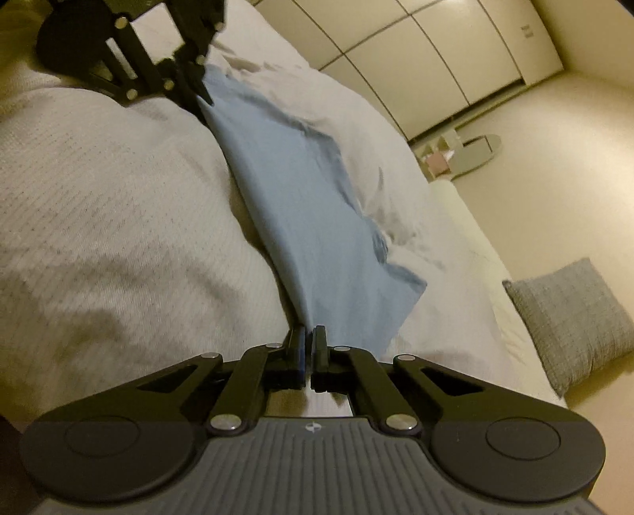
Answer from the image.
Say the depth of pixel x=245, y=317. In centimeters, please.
12.2 centimeters.
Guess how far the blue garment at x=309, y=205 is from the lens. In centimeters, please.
22.9 centimeters.
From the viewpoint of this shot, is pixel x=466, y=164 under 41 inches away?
No.
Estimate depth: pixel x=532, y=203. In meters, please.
1.042 meters.
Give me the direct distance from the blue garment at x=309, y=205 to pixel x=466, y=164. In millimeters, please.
1718 millimeters.
